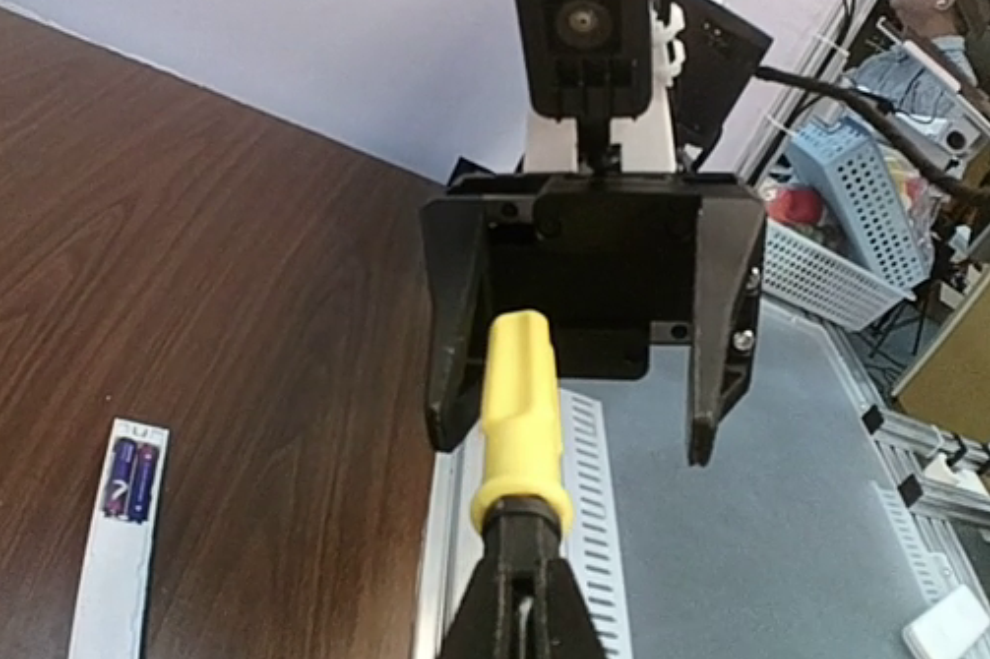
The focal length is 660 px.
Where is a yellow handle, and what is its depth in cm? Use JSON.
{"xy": [522, 427], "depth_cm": 12.9}
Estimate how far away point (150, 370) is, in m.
0.347
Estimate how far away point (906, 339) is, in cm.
341.9
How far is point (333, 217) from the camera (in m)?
0.570
